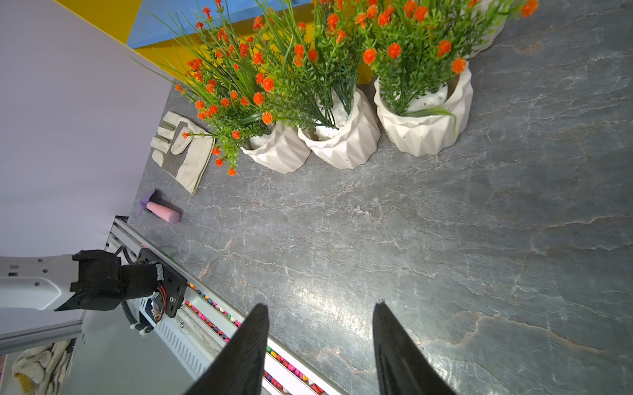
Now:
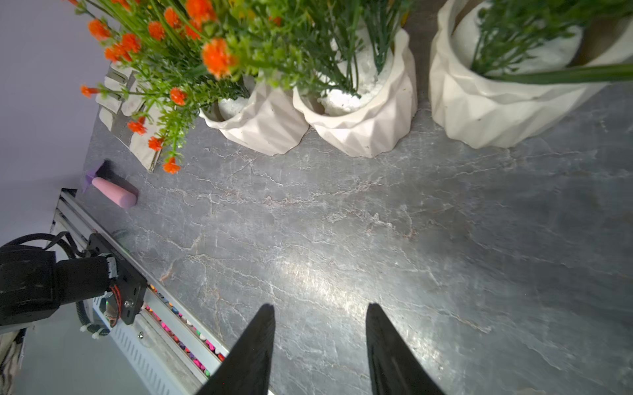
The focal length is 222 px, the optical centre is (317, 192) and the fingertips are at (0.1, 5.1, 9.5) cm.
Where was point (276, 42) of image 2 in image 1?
[288, 106]
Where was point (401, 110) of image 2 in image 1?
[364, 135]
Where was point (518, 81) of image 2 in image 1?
[410, 115]
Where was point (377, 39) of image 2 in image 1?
[343, 98]
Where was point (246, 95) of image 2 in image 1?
[268, 133]
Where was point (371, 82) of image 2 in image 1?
[344, 120]
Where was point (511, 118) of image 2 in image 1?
[418, 135]
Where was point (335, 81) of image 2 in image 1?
[320, 121]
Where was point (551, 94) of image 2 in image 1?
[429, 121]
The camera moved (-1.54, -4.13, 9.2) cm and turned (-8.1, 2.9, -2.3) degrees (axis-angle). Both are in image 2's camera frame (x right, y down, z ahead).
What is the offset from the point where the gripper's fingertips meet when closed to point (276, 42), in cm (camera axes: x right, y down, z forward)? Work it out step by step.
Same point in image 1: (288, 106)
Lens distortion: small, but non-square pixels can throw off triangulation
Depth ≈ 8.3 cm
Right of the camera ≈ -1.5 cm
Down from the camera ≈ -5.2 cm
Offset = (right, down, depth) - fingertips = (-1.5, -5.2, 8.3) - (0.1, 5.1, 9.5) = (-1.6, -10.3, -1.2) cm
Would the fingertips close on that exact spot? no
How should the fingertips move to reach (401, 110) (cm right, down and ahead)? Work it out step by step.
Same point in image 1: (364, 135)
Lens distortion: small
With the camera's turn undone = (364, 135) rotated by (8.1, -2.9, 2.3) degrees = (357, 103)
Parallax in x = 357 - 401 = -44 px
Pixels from centre = 357 - 317 = 40 px
Depth = (focal length × move right - pixels from centre × move ahead) / parallax = (222 × (-1.54) - 40 × 9.2) / (-44) = (-341.88 - 368) / (-44) = -709.88 / (-44) = 16.1 cm
Right of the camera ≈ 6.1 cm
Down from the camera ≈ -5.5 cm
Offset = (right, down, depth) - fingertips = (6.1, -5.5, 16.1) - (0.1, 5.1, 9.5) = (6.0, -10.6, 6.6) cm
Would the fingertips close on that exact spot? no
